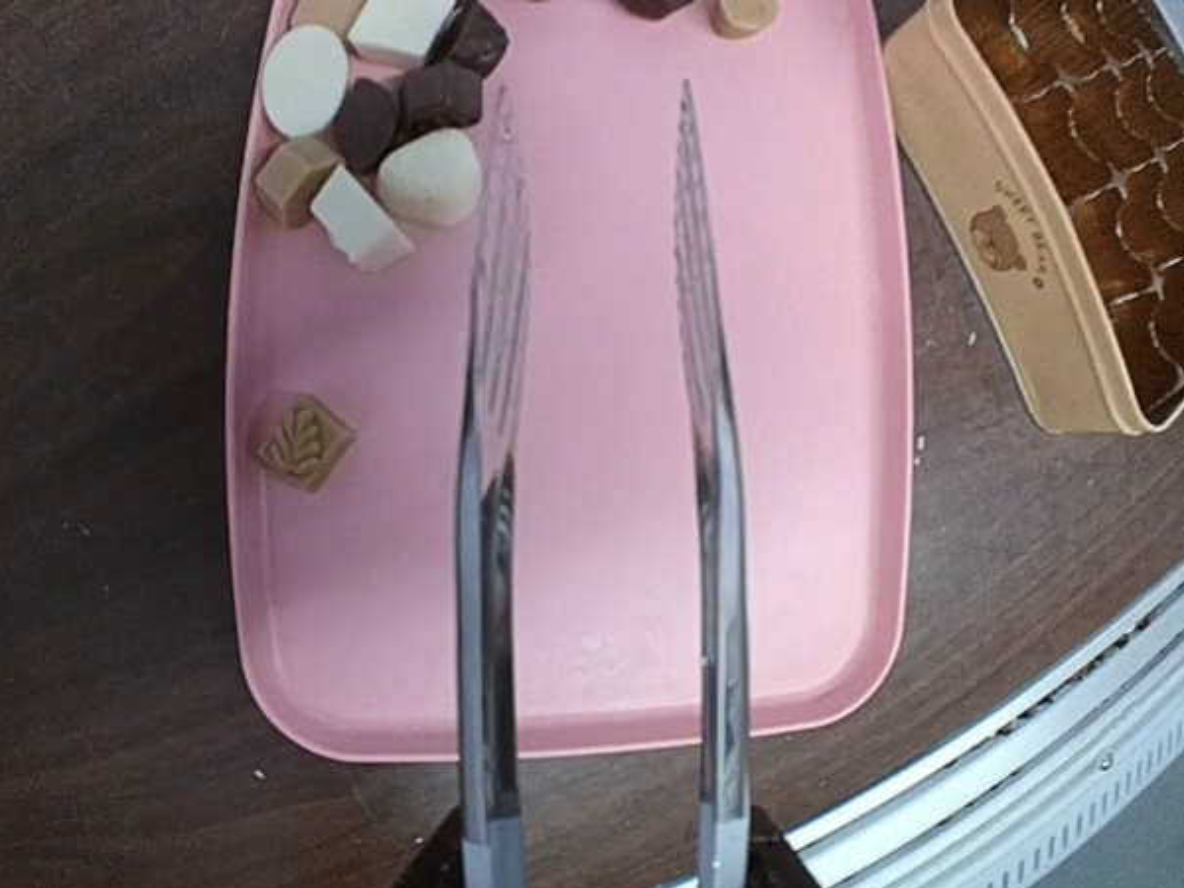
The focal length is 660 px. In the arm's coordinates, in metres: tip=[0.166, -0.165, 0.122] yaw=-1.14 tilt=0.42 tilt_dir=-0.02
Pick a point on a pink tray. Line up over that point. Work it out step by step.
Pink tray: at (342, 567)
Where the gripper would land: (536, 641)
Error right in the picture ≈ -0.060 m
Error up in the picture ≈ 0.024 m
Picture right, in the arm's axes = (cos(yaw), sin(yaw)) = (cos(-1.14), sin(-1.14)) = (0.418, -0.909)
Picture up, in the arm's axes = (-sin(yaw), cos(yaw)) = (0.909, 0.418)
Move = error right × picture right + error up × picture up = -0.060 × (0.418, -0.909) + 0.024 × (0.909, 0.418) = (-0.003, 0.065) m
Goal = tip + move = (0.166, -0.165) + (-0.003, 0.065) = (0.163, -0.100) m
Length of the move = √((-0.003)² + 0.065²) = 0.065 m
Lined up before the move (within 0.02 m)? 0.065 ≥ 0.02, so no
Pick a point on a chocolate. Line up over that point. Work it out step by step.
Chocolate: at (366, 127)
Where the gripper would land: (536, 641)
Error right in the picture ≈ -0.055 m
Error up in the picture ≈ 0.158 m
Picture right, in the arm's axes = (cos(yaw), sin(yaw)) = (cos(-1.14), sin(-1.14)) = (0.418, -0.909)
Picture up, in the arm's axes = (-sin(yaw), cos(yaw)) = (0.909, 0.418)
Move = error right × picture right + error up × picture up = -0.055 × (0.418, -0.909) + 0.158 × (0.909, 0.418) = (0.121, 0.116) m
Goal = tip + move = (0.166, -0.165) + (0.121, 0.116) = (0.287, -0.049) m
Length of the move = √(0.121² + 0.116²) = 0.168 m
Lined up before the move (within 0.02 m)? 0.168 ≥ 0.02, so no
